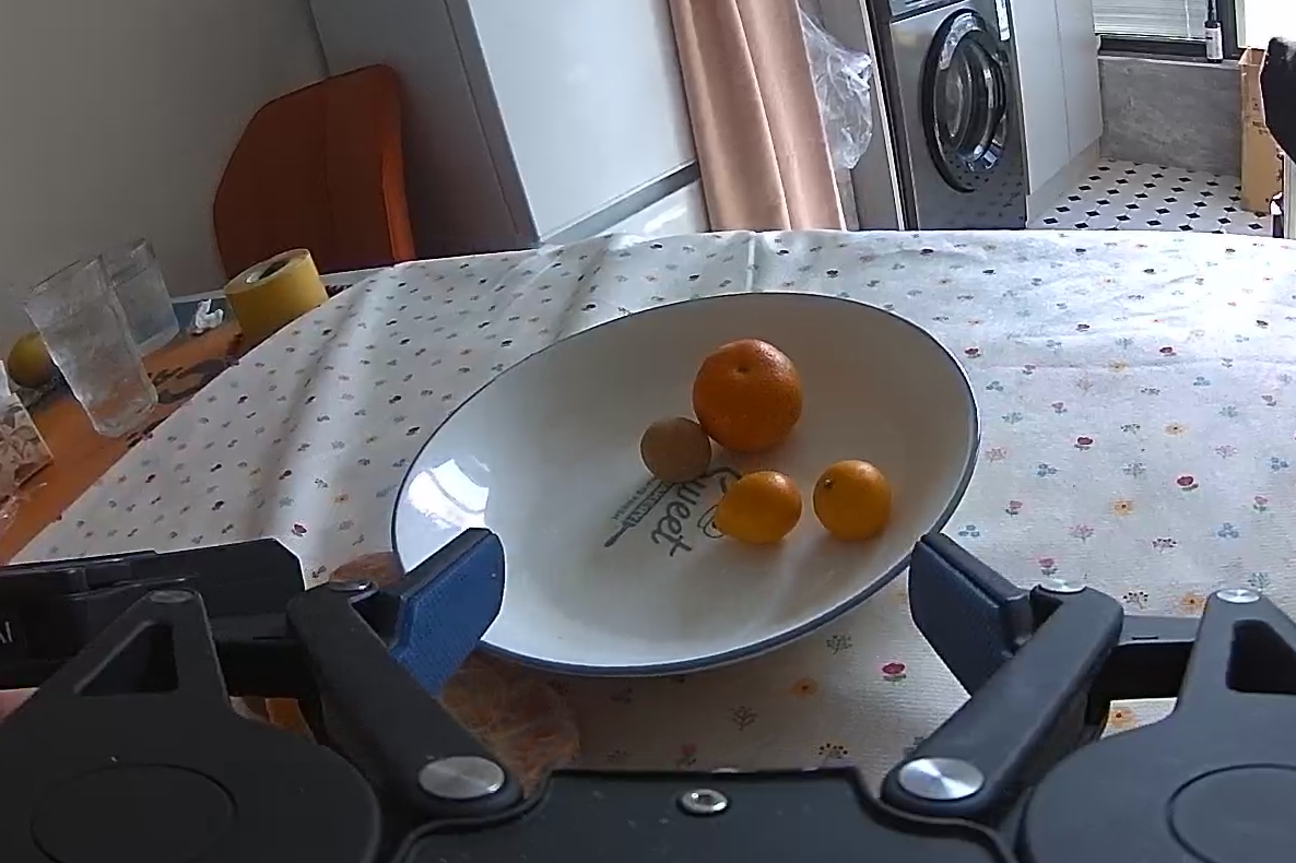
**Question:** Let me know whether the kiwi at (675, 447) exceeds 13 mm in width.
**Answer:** yep

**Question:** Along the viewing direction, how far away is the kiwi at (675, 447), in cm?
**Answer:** about 30.3 cm

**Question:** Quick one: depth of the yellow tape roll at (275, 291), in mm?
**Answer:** about 570 mm

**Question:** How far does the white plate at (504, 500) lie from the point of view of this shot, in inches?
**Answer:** about 12.1 in

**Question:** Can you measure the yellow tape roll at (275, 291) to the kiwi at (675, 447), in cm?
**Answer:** about 42.5 cm

